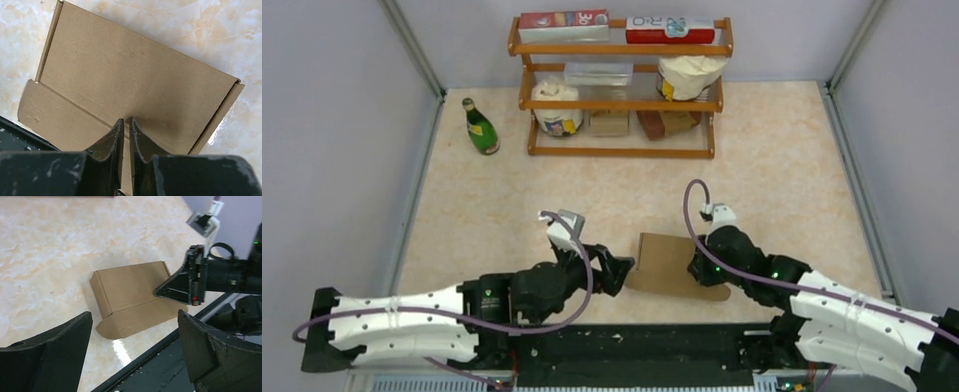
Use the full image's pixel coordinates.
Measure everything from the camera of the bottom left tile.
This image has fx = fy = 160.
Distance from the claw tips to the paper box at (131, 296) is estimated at 0.18 meters.
